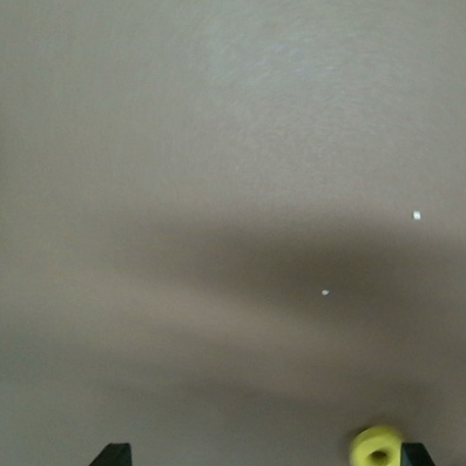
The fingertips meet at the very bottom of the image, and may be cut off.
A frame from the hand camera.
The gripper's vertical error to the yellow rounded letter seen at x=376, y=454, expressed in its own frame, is 3 centimeters down.
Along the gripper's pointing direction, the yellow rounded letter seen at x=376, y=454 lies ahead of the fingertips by 5 centimeters.
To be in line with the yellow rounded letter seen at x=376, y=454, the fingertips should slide 5 centimeters right.
